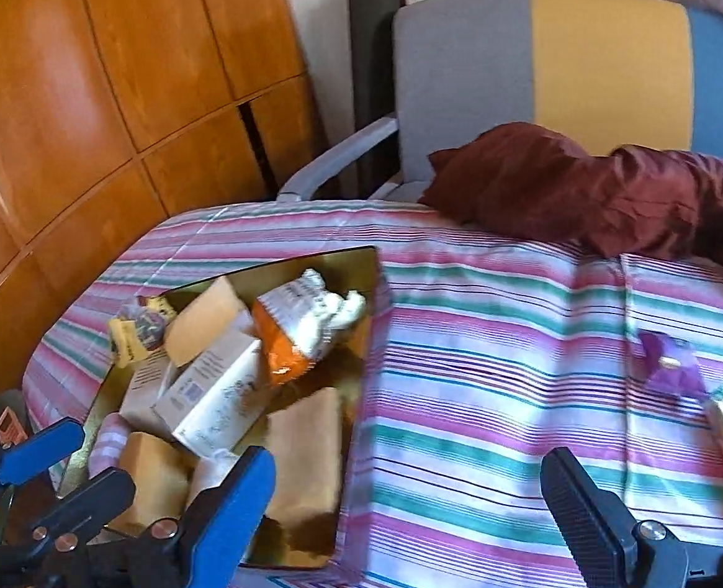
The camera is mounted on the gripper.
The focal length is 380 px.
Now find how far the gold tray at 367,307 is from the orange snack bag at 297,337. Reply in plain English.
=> Looks like 0.058 m.
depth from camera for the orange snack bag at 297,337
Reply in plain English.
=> Maybe 0.269 m.
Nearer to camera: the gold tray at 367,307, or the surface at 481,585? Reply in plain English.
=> Going with the surface at 481,585.
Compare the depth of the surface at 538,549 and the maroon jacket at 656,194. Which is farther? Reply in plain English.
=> The maroon jacket at 656,194 lies farther out.
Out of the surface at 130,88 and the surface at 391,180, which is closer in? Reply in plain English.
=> The surface at 130,88, it seems.
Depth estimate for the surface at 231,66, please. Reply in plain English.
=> The camera is 1.037 m from the surface at 231,66.
